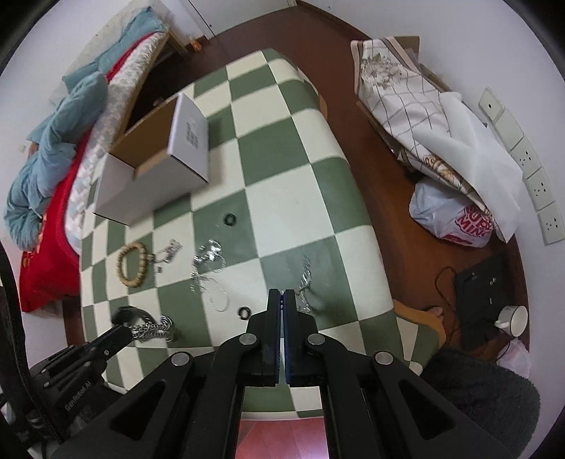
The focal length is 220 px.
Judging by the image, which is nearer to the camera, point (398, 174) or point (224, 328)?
point (224, 328)

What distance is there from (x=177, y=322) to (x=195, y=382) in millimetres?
198

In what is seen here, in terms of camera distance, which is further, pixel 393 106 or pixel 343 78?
pixel 343 78

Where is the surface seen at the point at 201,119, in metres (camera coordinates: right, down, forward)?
(-0.114, -0.172, 0.262)

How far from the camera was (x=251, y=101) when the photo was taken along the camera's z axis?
0.885 feet

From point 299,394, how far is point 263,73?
0.437 m

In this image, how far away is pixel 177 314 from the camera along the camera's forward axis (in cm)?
23.0

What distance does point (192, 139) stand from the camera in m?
0.230

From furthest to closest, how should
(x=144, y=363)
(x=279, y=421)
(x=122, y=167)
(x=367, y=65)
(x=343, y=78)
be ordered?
(x=343, y=78)
(x=367, y=65)
(x=122, y=167)
(x=144, y=363)
(x=279, y=421)

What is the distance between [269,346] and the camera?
78mm

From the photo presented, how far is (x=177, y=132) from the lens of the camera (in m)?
0.202

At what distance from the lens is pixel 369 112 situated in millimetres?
551

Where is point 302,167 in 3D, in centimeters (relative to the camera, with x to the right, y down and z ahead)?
(2.2, -7.6, 22.0)

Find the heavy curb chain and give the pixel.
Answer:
(153,329)

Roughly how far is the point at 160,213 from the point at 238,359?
26.9 cm

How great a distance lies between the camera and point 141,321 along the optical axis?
0.814ft

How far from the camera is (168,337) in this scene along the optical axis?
225 millimetres

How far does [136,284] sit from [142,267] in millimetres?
28
